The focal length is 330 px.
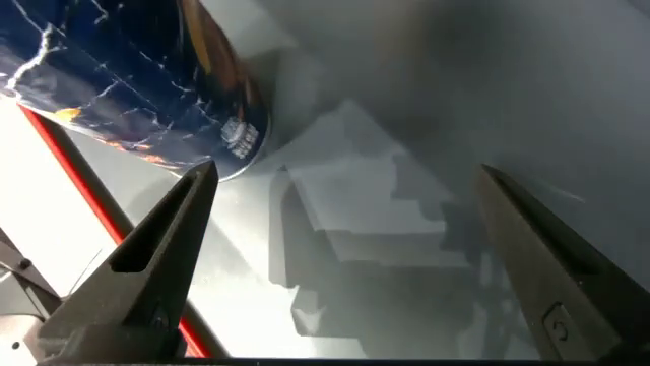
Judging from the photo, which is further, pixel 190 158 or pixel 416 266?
pixel 416 266

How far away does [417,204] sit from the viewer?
7.27 inches

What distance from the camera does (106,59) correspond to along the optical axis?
78mm

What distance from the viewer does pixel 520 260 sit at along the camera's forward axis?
0.095 metres

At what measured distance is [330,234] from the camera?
0.606 ft

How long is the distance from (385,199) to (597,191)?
115 mm

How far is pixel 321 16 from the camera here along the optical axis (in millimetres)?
215

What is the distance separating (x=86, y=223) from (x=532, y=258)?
0.229 m

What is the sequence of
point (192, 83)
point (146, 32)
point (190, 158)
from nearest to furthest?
point (146, 32) < point (192, 83) < point (190, 158)

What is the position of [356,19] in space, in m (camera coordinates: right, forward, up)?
(0.022, 0.213, 0.105)

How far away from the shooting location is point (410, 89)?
0.656ft

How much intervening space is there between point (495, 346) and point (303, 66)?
0.189 metres

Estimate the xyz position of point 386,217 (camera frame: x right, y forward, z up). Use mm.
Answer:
(35, 184, -19)

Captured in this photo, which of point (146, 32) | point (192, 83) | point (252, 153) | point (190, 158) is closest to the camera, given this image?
point (146, 32)

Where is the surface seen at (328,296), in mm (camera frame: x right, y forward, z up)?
(3, 178, -61)

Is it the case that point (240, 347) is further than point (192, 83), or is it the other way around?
point (240, 347)

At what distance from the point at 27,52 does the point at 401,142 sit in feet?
0.538

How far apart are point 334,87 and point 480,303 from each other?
0.477 ft

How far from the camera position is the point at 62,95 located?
0.267 ft

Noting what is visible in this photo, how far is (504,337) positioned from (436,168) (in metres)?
0.093

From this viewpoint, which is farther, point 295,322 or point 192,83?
point 295,322

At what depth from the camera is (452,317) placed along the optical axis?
0.171m

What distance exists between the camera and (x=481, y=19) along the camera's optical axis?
0.206m
